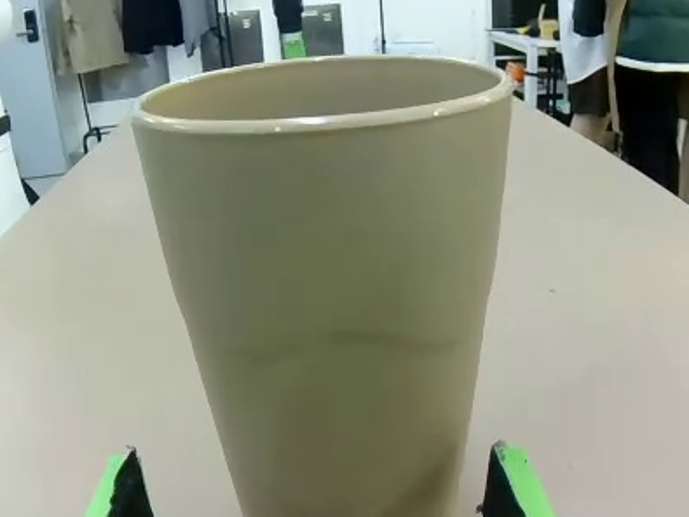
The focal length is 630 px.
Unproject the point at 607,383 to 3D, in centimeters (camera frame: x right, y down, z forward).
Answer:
(12.7, 5.9, 28.3)

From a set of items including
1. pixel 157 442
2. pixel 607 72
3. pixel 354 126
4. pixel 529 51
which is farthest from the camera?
pixel 529 51

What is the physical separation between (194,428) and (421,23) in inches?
160.99

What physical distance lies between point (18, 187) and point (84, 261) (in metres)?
0.479

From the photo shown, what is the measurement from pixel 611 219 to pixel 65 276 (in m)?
0.410

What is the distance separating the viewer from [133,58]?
3911mm

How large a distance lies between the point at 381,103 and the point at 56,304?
29.9 centimetres

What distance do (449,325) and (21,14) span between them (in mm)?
4140

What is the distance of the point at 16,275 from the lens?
43.4 centimetres

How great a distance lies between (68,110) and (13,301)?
4.062m

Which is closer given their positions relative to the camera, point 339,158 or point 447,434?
point 339,158

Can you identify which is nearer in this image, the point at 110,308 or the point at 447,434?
the point at 447,434

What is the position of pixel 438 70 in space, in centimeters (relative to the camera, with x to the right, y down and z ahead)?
(2.5, -5.0, 16.3)

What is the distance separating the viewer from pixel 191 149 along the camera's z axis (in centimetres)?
11.2

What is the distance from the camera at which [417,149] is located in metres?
0.110

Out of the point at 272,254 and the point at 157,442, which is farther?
the point at 157,442

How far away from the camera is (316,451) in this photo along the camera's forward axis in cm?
14.0

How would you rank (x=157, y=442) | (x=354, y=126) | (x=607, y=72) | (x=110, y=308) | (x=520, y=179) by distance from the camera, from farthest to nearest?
(x=607, y=72), (x=520, y=179), (x=110, y=308), (x=157, y=442), (x=354, y=126)

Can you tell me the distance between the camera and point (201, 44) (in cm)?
390.3

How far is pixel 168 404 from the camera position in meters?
0.289

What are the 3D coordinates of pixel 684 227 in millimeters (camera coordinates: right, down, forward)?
(263, -25, 441)

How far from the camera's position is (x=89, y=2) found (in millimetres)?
3544

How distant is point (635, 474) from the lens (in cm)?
22.8
